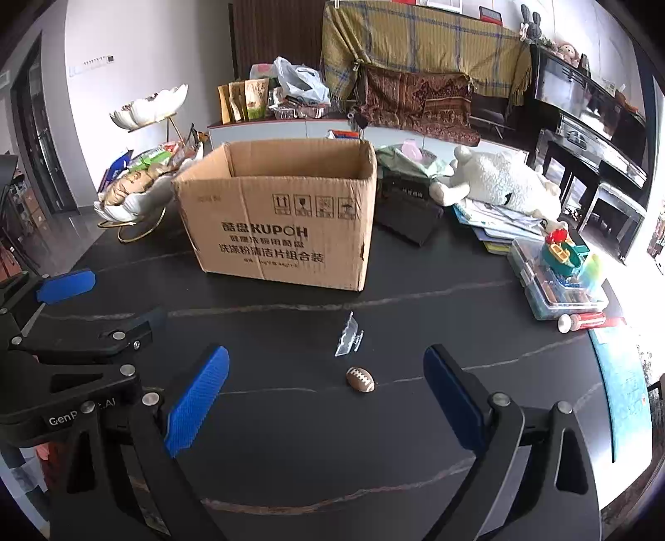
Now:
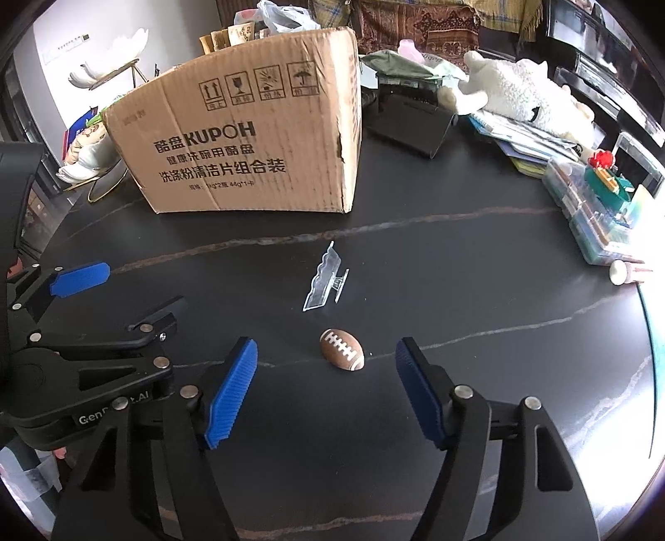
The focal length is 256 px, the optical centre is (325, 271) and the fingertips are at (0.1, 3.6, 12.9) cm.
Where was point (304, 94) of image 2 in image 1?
[345, 218]
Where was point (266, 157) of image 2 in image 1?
[311, 251]
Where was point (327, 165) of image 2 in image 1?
[352, 262]
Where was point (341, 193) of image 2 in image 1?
[358, 279]
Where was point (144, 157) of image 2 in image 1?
[208, 230]
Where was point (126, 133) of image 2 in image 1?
[197, 207]
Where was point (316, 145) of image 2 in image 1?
[347, 249]
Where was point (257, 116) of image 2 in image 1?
[311, 225]
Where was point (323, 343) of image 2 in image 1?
[349, 375]
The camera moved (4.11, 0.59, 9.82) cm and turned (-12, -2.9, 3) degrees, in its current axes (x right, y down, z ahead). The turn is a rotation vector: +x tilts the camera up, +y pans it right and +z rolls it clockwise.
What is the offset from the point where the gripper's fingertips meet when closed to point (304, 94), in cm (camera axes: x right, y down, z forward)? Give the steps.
In image 1: (345, 218)
Lens distortion: too large to triangulate
Depth by eye ~ 13.0 cm
Right of the camera ~ -1.3 cm
Down from the camera ~ -10.9 cm
Offset = (right, down, depth) - fingertips = (-1.3, -10.9, 13.0) - (0.1, 3.6, 12.9) = (-1.4, -14.5, 0.1) cm
Between the fingers? no
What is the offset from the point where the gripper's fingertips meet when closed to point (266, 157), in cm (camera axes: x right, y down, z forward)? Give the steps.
In image 1: (311, 251)
Lens distortion: too large to triangulate
Depth by eye ~ 17.7 cm
Right of the camera ~ -4.5 cm
Down from the camera ~ -8.6 cm
Offset = (right, down, depth) - fingertips = (-4.5, -8.6, 17.7) - (0.1, 3.6, 12.9) = (-4.6, -12.2, 4.8) cm
Between the fingers? no
